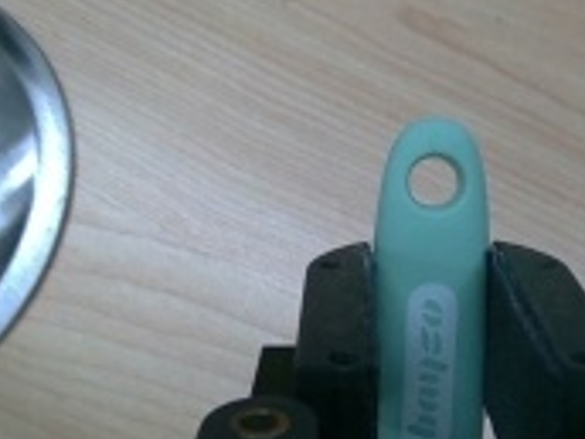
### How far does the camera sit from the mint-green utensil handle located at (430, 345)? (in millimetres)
99

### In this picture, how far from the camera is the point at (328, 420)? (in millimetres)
76

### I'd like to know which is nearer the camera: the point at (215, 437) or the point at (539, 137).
point at (215, 437)

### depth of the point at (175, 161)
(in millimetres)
222

